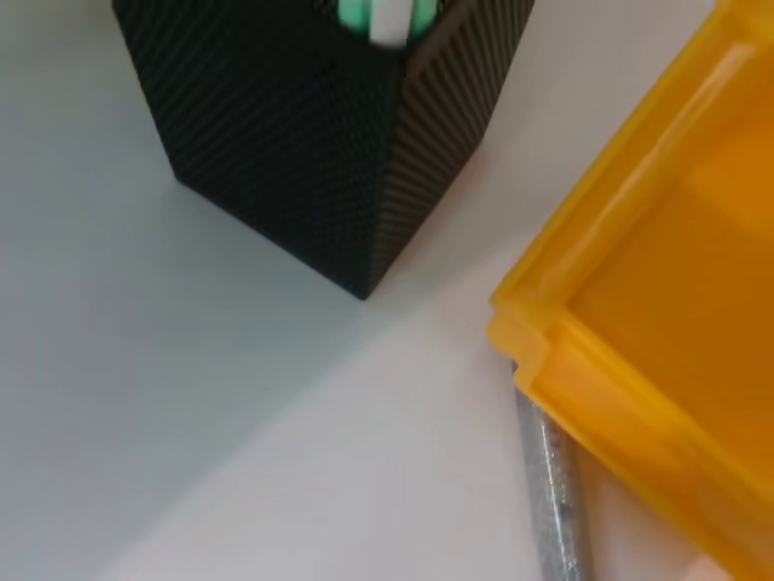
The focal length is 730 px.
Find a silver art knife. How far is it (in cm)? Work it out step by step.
Pixel: (552, 507)
Edge pixels: (529, 489), (578, 481)
Size in pixels = sqrt((578 - 529)^2 + (489 - 481)^2) = 50 px
Physical size ≈ 1.3 cm
Depth = focal length * physical size / size in pixels = 730 * 1.3 / 50 = 19.0 cm
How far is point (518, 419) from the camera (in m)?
0.211
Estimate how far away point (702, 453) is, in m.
0.152
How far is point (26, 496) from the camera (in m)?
0.192
